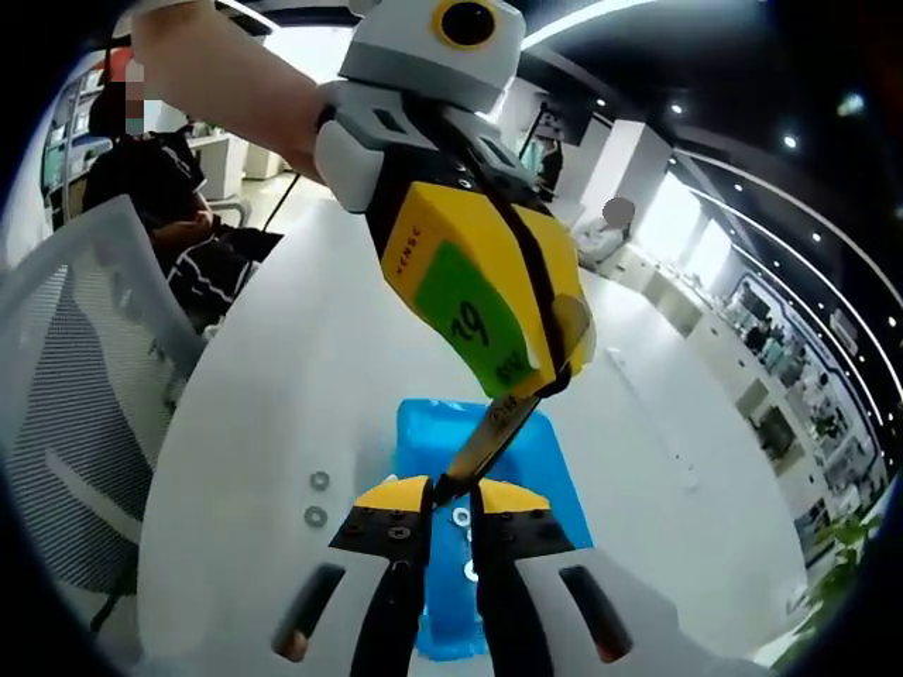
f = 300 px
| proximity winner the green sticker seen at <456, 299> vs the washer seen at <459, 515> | green sticker |
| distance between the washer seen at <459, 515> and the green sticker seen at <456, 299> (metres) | 0.182 |
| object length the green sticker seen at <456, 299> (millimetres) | 29 |
